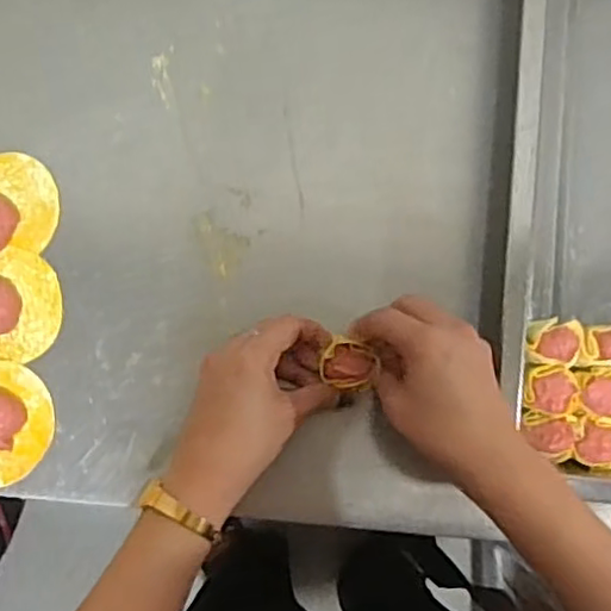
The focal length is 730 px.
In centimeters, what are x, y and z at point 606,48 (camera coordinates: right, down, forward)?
(20.4, -17.6, 55.0)

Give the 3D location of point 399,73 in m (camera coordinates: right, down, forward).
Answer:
(0.063, -0.162, 0.540)

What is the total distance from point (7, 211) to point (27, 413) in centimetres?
14.2

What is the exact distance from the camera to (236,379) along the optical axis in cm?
43.3

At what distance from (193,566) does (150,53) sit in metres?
0.360

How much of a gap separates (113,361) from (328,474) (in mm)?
166

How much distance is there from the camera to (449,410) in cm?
41.0

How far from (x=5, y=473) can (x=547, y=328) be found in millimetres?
371

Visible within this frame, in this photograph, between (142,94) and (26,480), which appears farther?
(142,94)

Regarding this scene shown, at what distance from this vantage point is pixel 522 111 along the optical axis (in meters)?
0.491

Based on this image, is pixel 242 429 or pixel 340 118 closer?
pixel 242 429

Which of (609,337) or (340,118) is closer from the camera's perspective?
(609,337)

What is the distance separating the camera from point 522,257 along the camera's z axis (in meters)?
0.472

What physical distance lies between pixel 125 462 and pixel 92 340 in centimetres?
8.8

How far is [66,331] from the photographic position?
49.6 centimetres

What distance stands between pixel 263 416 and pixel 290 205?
0.162 meters

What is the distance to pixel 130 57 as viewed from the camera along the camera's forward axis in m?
0.534

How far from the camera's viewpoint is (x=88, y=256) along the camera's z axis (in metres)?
0.505

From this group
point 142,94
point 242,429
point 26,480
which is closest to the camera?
point 242,429

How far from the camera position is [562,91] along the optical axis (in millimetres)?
542

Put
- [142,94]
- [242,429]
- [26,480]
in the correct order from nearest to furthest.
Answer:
[242,429], [26,480], [142,94]

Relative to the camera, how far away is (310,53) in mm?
543

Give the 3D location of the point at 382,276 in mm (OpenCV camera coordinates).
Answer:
(50, -18, 515)
